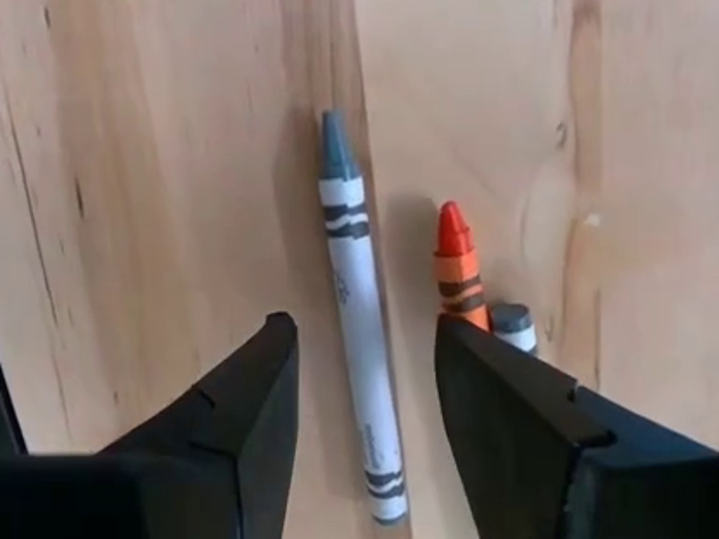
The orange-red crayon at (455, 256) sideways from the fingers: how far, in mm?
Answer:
Best guess: 15 mm right.
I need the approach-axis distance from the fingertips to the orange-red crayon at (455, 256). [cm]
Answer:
It's 0.5 cm.
